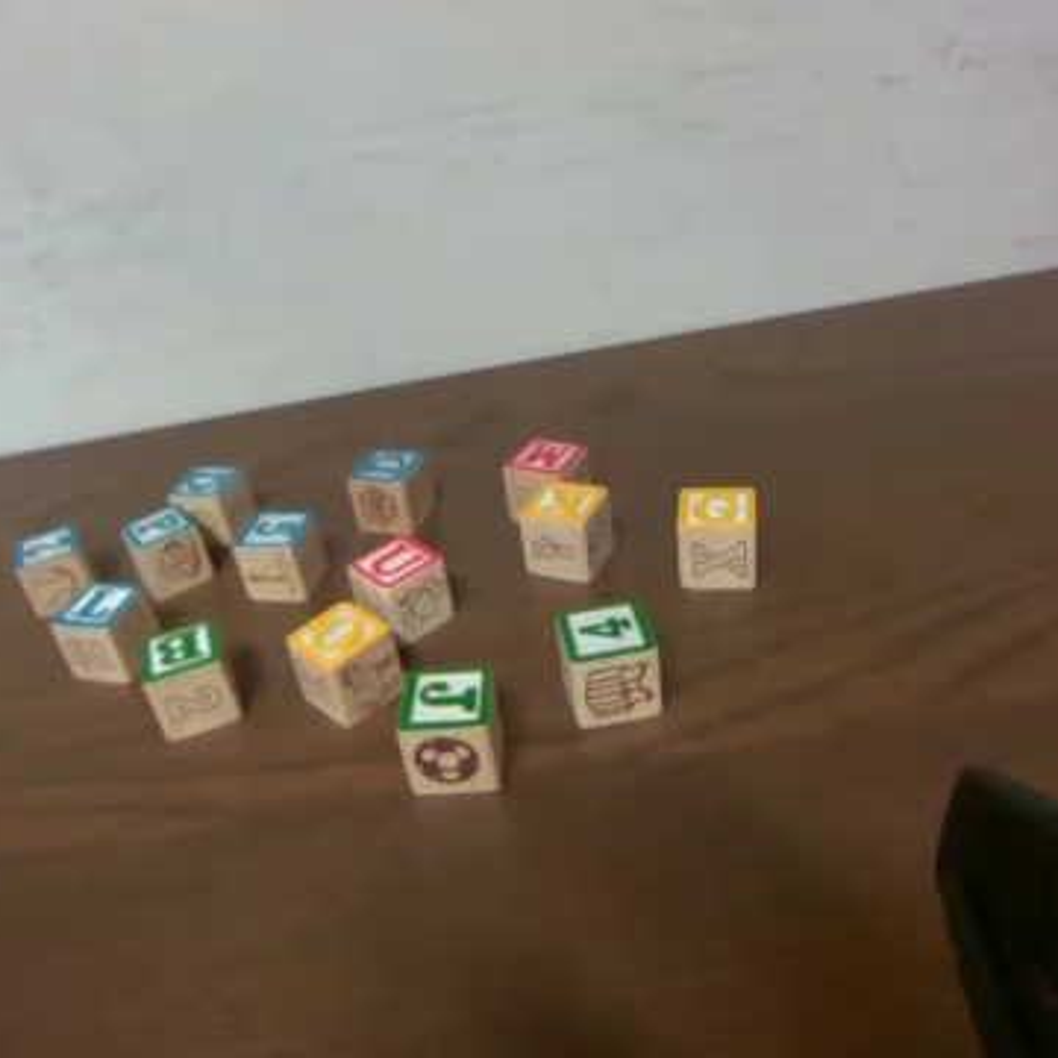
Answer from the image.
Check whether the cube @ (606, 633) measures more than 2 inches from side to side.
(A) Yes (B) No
(B)
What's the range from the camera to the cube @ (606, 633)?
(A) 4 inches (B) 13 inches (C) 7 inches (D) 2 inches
(B)
